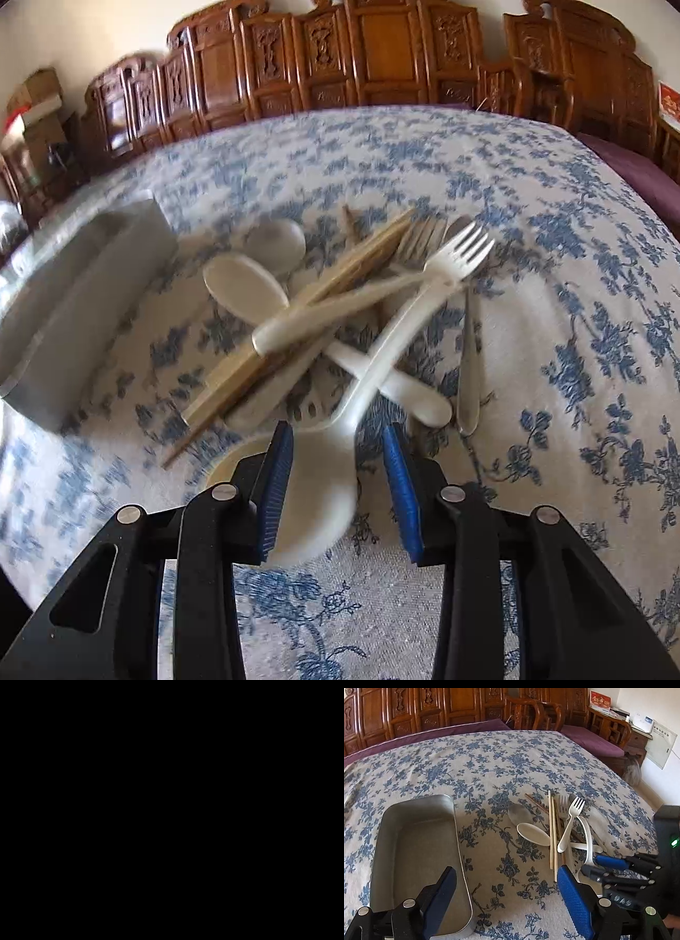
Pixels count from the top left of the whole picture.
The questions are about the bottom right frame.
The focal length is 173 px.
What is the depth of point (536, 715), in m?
0.729
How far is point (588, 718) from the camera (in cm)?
127.2
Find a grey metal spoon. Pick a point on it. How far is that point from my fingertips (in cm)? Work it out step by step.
Where the fingertips would meet: pixel (507, 869), depth ≈ 13.1 cm
Grey metal spoon: pixel (519, 814), depth ≈ 30.9 cm
Ahead = object depth - fingertip depth = 30.9 - 13.1 = 17.8 cm
Right of the fingertips ≈ 2.2 cm
Down from the fingertips ≈ -5.2 cm
Straight-line distance = sqrt(ahead^2 + right^2 + down^2) = sqrt(17.8^2 + 2.2^2 + (-5.2)^2) = 18.7 cm
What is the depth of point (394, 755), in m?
0.480
